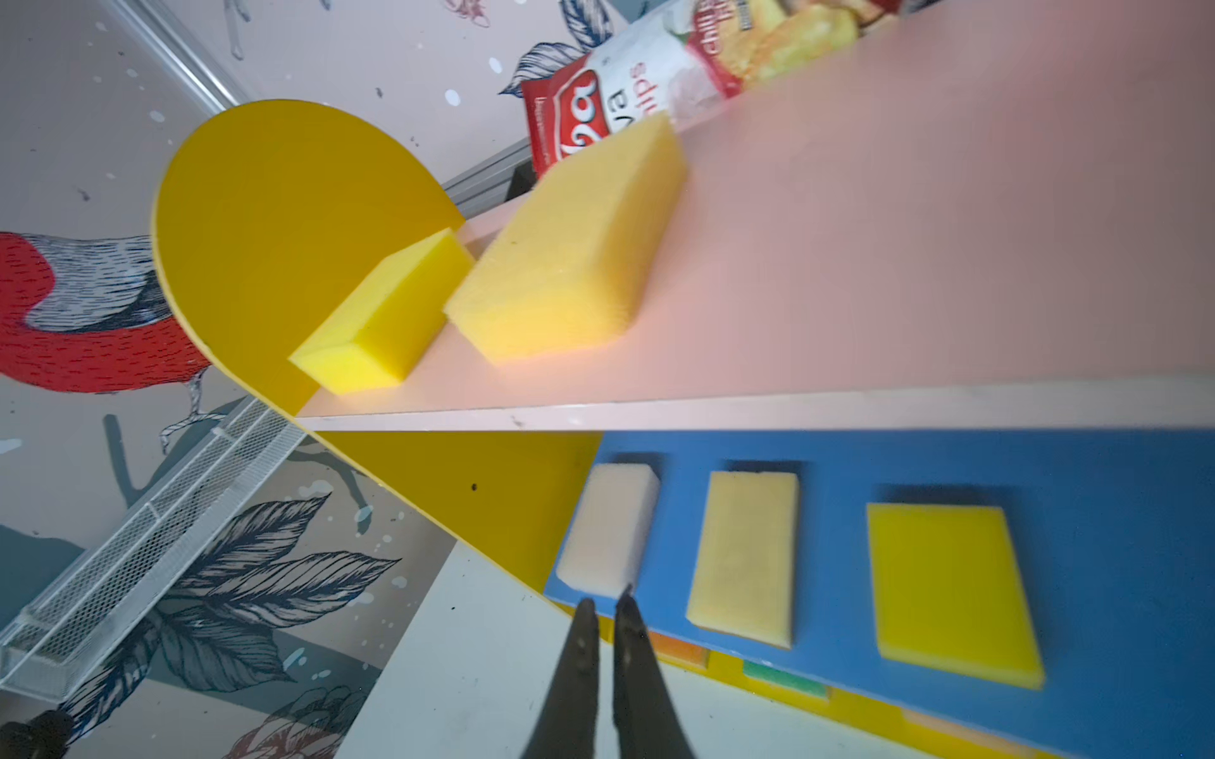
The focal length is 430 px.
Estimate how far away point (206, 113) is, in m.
0.550
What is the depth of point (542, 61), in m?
0.389
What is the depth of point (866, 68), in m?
0.177
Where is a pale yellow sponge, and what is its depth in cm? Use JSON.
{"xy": [554, 286], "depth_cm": 13.4}
